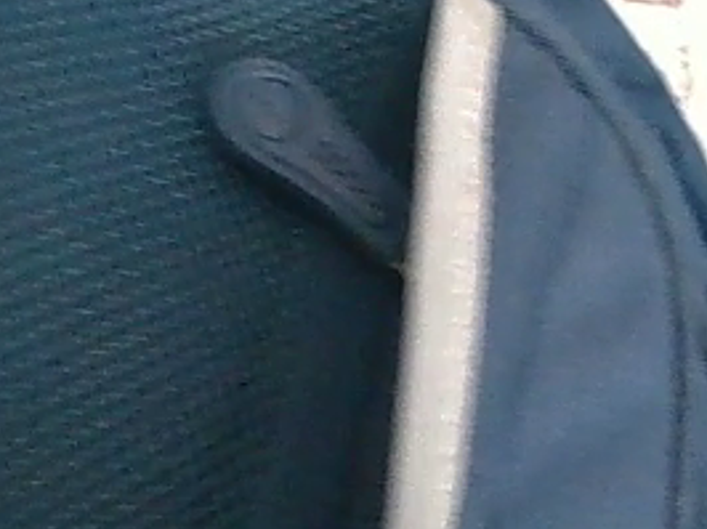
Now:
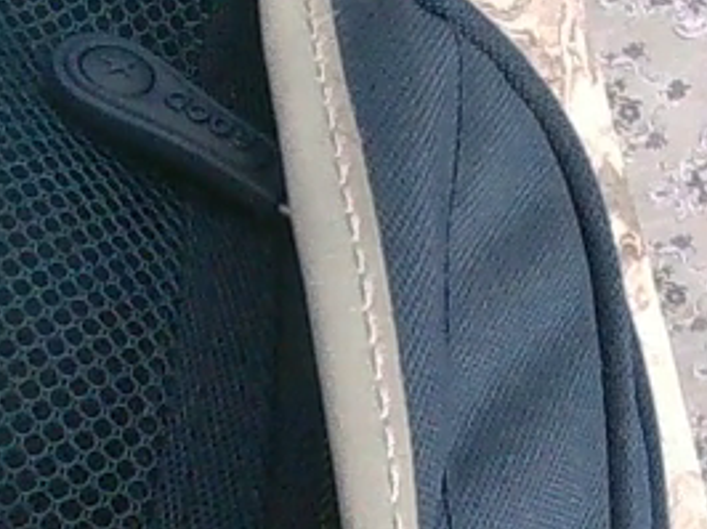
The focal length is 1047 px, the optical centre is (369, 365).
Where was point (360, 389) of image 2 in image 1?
moved
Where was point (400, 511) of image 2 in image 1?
moved
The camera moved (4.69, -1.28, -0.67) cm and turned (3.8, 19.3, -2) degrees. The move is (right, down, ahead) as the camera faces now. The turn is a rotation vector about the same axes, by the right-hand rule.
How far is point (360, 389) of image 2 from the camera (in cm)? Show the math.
In image 1: it moved, so can't triangulate
Depth ≈ 8.9 cm
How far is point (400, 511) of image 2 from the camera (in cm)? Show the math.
In image 1: it moved, so can't triangulate
Depth ≈ 8.5 cm
